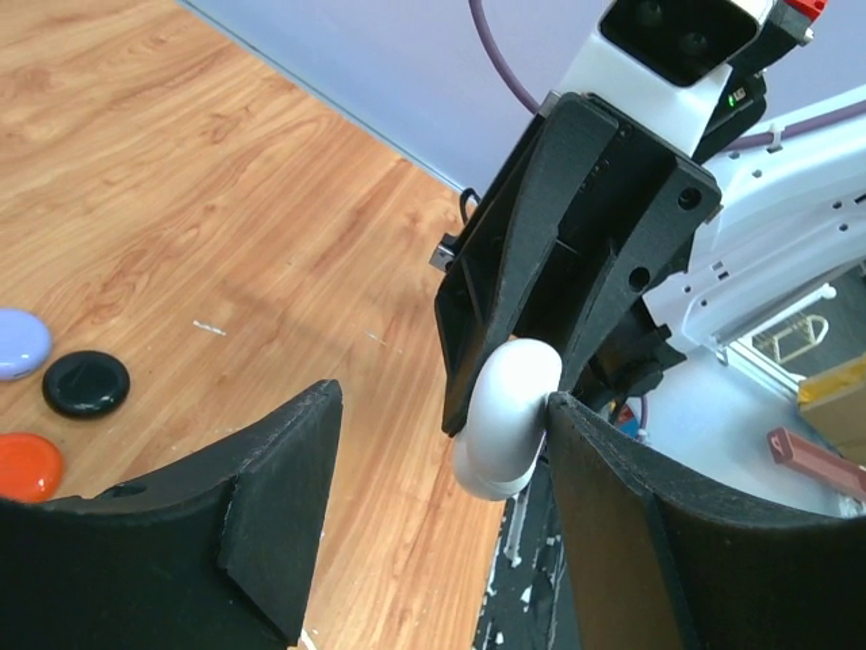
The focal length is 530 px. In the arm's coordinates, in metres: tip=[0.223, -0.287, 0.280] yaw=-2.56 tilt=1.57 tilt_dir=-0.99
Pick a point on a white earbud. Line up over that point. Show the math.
White earbud: pixel (497, 447)
Going straight down, the gripper lands at: (255, 599)
Gap right in the image ≈ 0.019 m
Gap up in the image ≈ -0.011 m (as if seen from straight overhead; perspective puts the point's pixel above the landing spot)
Image right, in the arm's axes = (cos(yaw), sin(yaw)) = (cos(-2.56), sin(-2.56)) = (-0.836, -0.549)
Image up, in the arm's axes = (-sin(yaw), cos(yaw)) = (0.549, -0.836)
Move = gap right · image right + gap up · image up = 0.019 · (-0.836, -0.549) + (-0.011) · (0.549, -0.836) = (-0.022, -0.001) m
Goal = tip + move = (0.223, -0.287) + (-0.022, -0.001) = (0.201, -0.288) m
Distance to move = √((-0.022)² + (-0.001)²) = 0.022 m
Lined up to begin with (within 0.02 m)? 0.022 ≥ 0.02, so no
